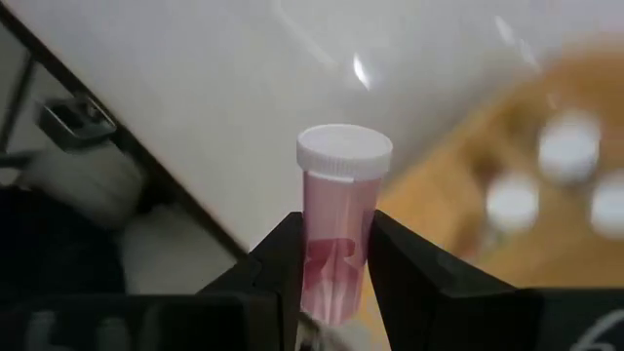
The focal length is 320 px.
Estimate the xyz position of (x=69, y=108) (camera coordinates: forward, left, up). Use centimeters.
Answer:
(32.4, 24.9, 6.8)

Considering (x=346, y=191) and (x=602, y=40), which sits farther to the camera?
(x=602, y=40)

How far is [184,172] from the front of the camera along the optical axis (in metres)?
0.32

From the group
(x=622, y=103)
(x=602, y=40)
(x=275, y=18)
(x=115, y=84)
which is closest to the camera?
(x=622, y=103)

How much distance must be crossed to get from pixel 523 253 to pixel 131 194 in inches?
15.00

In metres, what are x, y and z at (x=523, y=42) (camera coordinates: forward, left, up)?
(0.201, -0.137, 0.085)

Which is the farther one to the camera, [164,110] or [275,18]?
[164,110]

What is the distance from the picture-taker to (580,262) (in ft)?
0.72

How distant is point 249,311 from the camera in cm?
3.8

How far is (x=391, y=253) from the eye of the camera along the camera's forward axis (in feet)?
0.26

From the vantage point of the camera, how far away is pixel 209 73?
28.1 centimetres

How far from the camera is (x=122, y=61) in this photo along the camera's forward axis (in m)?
0.31

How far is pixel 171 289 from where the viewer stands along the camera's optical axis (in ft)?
1.23

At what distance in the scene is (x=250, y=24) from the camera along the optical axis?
25.7 cm

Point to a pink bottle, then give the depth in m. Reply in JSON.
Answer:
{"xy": [339, 224], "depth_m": 0.079}

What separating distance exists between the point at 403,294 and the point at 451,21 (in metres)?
0.20

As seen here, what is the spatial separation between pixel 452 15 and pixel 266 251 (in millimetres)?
212

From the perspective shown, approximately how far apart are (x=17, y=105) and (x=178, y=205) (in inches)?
9.10
